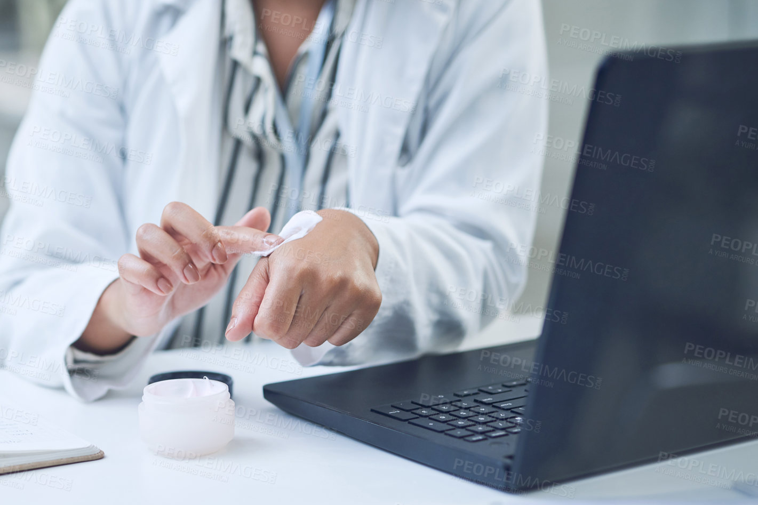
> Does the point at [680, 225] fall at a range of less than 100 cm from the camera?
Yes.
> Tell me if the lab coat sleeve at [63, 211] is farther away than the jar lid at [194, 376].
Yes.
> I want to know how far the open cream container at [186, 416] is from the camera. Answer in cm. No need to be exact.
About 74 cm.
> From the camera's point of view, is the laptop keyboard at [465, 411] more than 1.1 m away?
No.
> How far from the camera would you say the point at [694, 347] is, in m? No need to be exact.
About 0.66 m.
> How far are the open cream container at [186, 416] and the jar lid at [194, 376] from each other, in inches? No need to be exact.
About 4 in.
